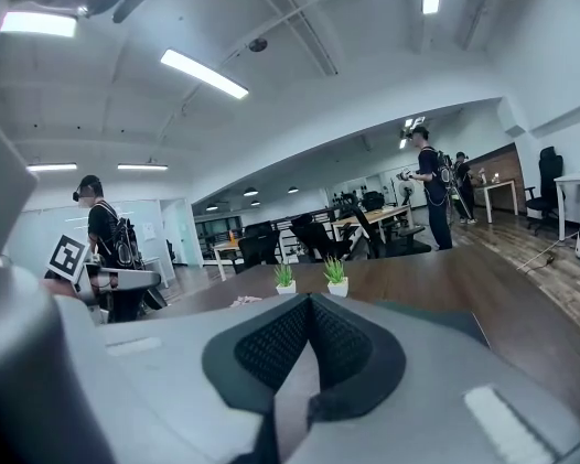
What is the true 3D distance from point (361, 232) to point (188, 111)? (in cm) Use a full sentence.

Taking depth into account, point (361, 232) and point (188, 111) are 487.7 centimetres apart.

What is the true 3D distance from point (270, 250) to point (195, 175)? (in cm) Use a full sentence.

Taking depth into account, point (270, 250) and point (195, 175) are 410.5 centimetres apart.

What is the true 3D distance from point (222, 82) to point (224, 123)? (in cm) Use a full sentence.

Taking depth into account, point (222, 82) and point (224, 123) are 216.1 centimetres apart.

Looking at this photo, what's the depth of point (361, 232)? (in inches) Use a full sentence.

Looking through the camera, point (361, 232) is about 163.0 inches away.

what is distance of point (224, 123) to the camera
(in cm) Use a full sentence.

The estimated depth of point (224, 123) from the camera is 336.2 centimetres.

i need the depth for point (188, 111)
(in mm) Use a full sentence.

From the lens, point (188, 111) is about 2607 millimetres away.

